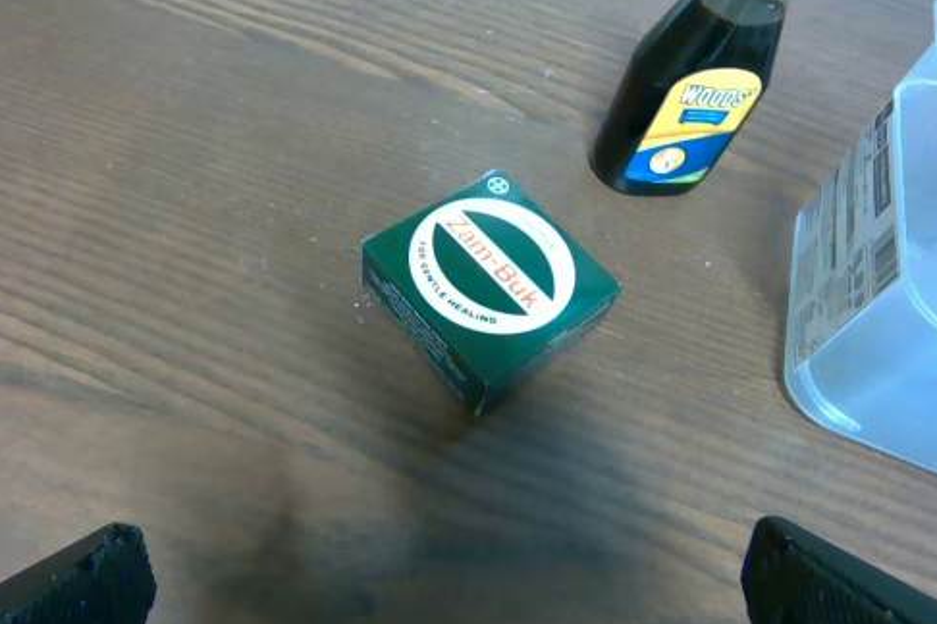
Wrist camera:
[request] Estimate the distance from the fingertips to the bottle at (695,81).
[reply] 7.9 inches
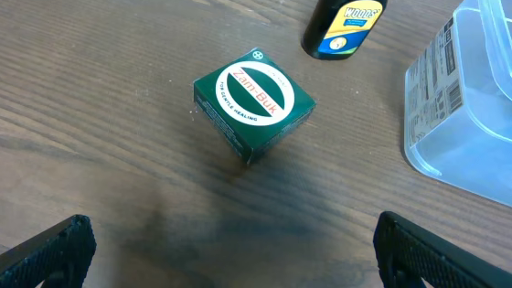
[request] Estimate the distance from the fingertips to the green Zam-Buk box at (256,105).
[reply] 4.7 inches
